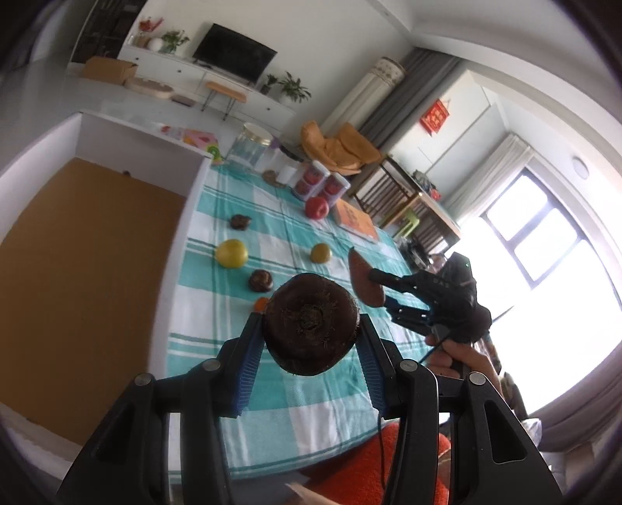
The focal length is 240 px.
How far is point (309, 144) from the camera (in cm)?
202.8
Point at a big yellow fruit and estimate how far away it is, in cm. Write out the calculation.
Position in the image: (232, 253)
Opposite edges: (231, 239), (231, 268)
Size in the image = 268 - 239 = 29 px
Real size ≈ 4.7 cm
Depth = focal length × real size / size in the image = 240 × 4.7 / 29 = 38.9 cm
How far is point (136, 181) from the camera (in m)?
0.360
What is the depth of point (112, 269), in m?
0.248
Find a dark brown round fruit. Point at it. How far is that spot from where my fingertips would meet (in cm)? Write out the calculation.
Where the fingertips would meet: at (307, 319), depth ≈ 13.1 cm
Dark brown round fruit: at (310, 316), depth ≈ 10.6 cm
Ahead = object depth - fingertip depth = 10.6 - 13.1 = -2.5 cm
Right of the fingertips ≈ 0.1 cm
Down from the fingertips ≈ -0.8 cm
Total distance = √(ahead² + right² + down²) = √((-2.5)² + 0.1² + (-0.8)²) = 2.6 cm
